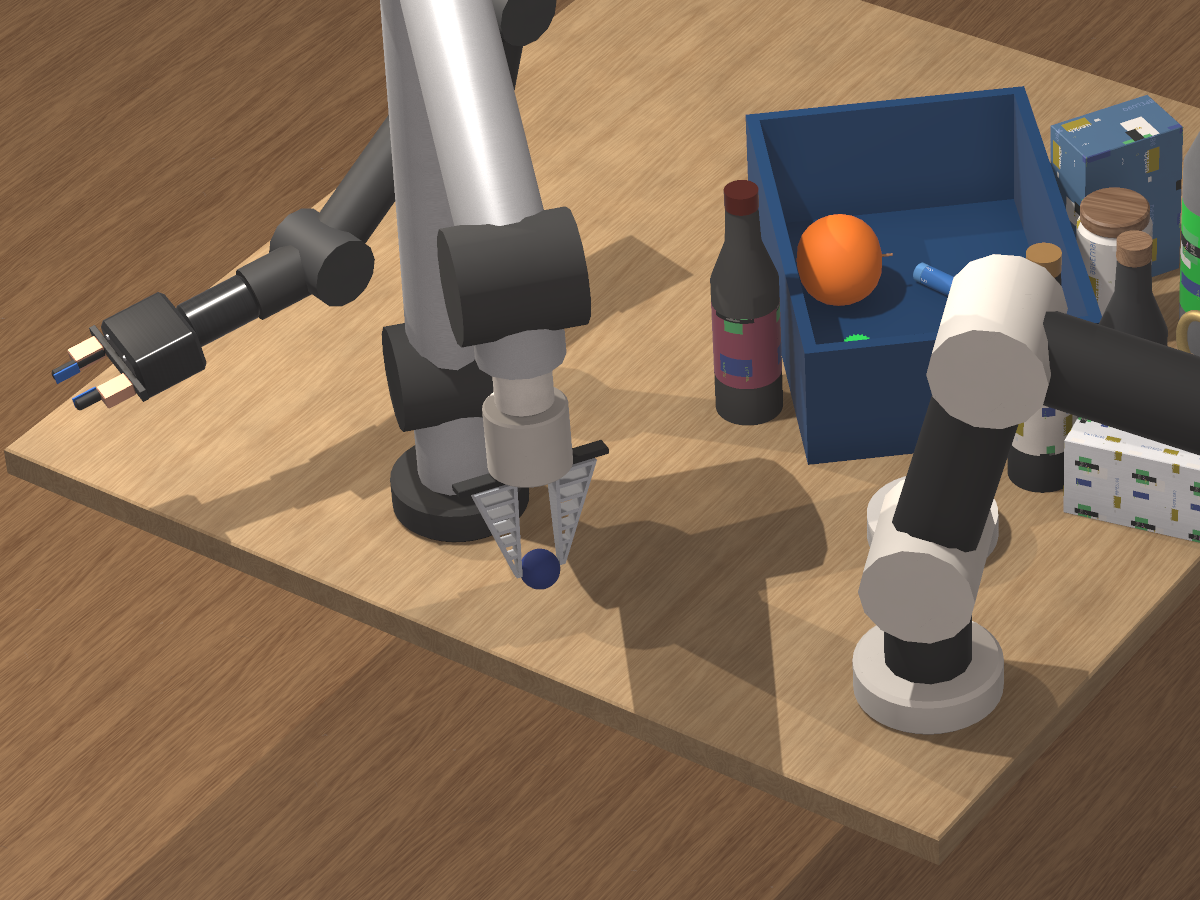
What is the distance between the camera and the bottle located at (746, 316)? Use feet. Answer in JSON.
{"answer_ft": 13.3}
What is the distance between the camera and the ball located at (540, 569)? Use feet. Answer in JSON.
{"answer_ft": 12.0}
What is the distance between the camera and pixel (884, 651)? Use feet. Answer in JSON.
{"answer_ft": 12.5}
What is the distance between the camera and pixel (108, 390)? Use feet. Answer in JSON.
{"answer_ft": 12.8}
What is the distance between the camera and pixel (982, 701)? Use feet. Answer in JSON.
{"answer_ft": 12.4}
